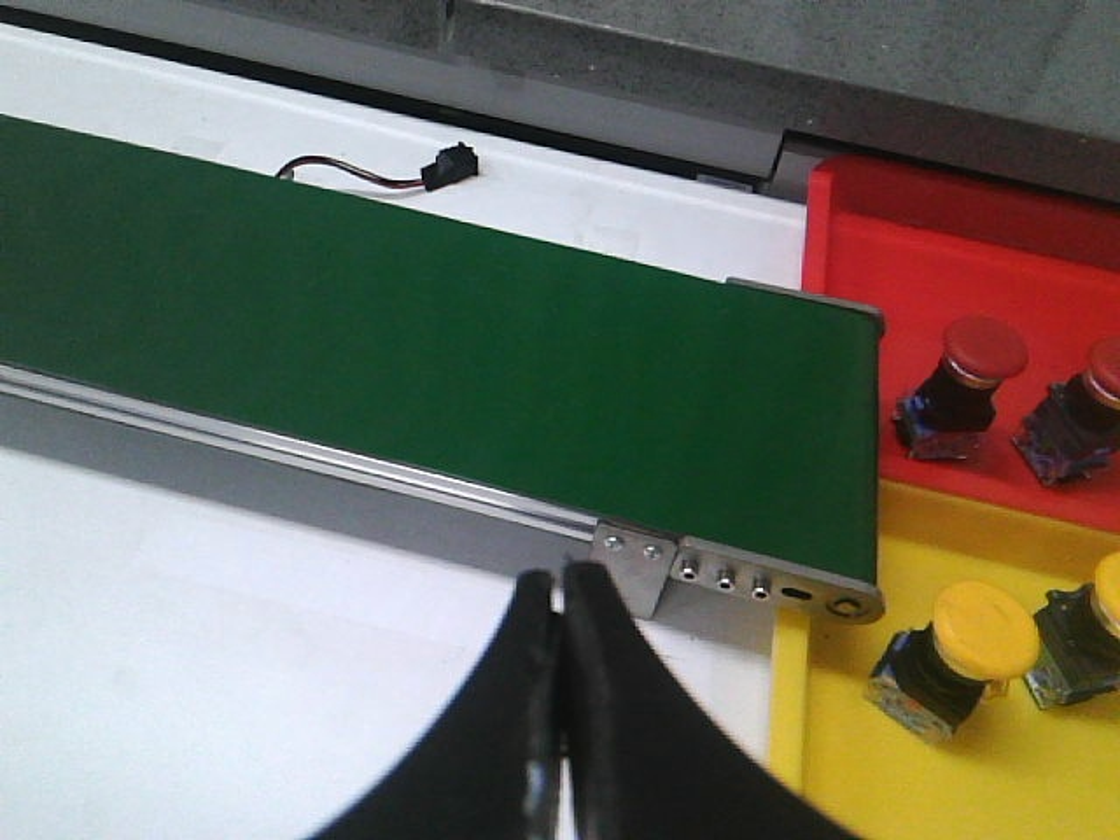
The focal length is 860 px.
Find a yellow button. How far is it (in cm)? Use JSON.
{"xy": [986, 634], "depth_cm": 31.1}
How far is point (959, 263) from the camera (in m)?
0.552
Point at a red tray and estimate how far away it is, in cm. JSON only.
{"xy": [931, 245], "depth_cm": 56.1}
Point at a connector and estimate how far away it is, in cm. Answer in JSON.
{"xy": [457, 161], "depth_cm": 56.6}
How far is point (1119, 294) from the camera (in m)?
0.544
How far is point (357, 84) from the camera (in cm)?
61.2
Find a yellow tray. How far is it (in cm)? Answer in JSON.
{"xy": [1024, 770], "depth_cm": 35.7}
